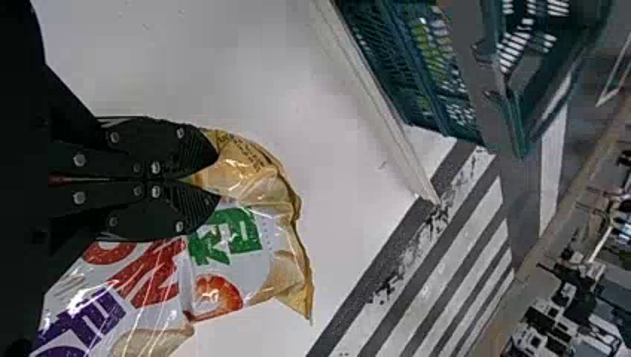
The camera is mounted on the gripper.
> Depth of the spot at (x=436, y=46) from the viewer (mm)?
~281 millimeters.
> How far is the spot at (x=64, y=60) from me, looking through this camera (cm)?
~20.4 centimeters.
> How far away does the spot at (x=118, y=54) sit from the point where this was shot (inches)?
~8.7 inches.
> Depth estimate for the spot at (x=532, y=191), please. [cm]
~405.2 centimeters.
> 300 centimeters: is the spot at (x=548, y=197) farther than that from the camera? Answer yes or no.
Yes.
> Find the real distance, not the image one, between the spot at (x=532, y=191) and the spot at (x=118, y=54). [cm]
~475.8 centimeters.
